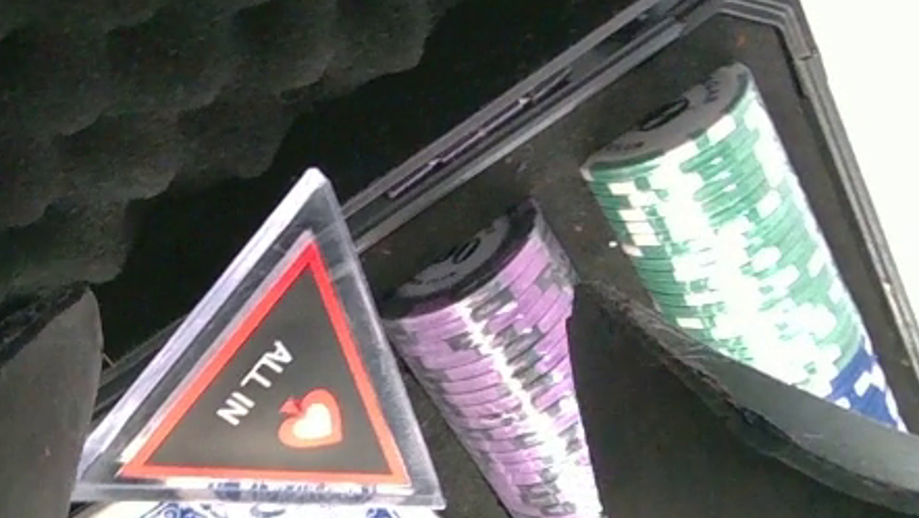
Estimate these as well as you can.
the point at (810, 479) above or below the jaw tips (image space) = Below.
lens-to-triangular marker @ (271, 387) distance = 16 centimetres.
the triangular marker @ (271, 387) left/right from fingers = 1 centimetre left.
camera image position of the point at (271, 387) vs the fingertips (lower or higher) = Lower.
